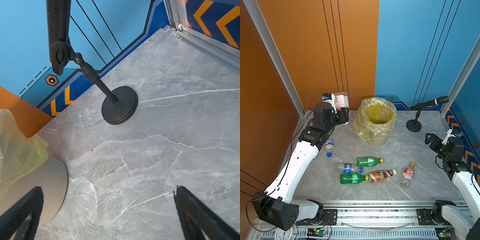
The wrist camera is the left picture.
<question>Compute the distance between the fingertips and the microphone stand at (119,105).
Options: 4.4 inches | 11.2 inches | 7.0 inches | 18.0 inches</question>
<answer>11.2 inches</answer>
